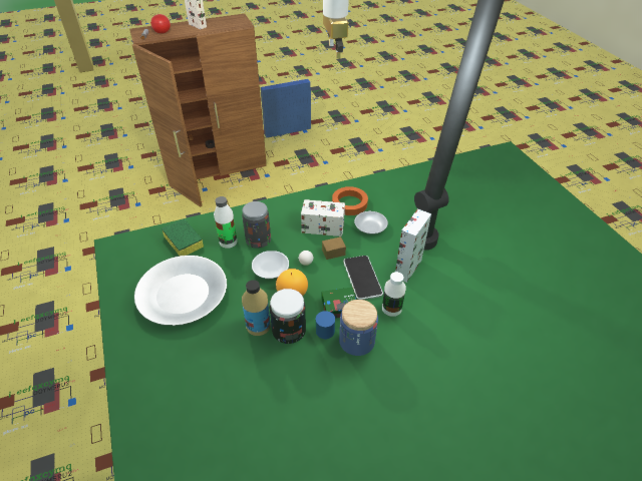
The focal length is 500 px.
Operator: Estimate the distance from the camera to the block at (333, 248). Use m. Format: JSON
Robot: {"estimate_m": 1.36}
Operator: Nearer to camera: the cylinder at (325, 325), or the jar at (256, 224)? Format: JSON
Robot: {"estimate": "cylinder"}
Operator: The box at (412, 244) vs pixel (551, 218): is the first one nearer the camera? Format: JSON
Robot: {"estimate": true}
Operator: Please tell me the depth of pixel (224, 211) as seen from the camera. Use m. Format: JSON
Robot: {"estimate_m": 1.33}
Operator: Okay, pixel (216, 171) versus pixel (460, 118): which one's closer to the camera? Format: JSON
Robot: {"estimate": "pixel (460, 118)"}
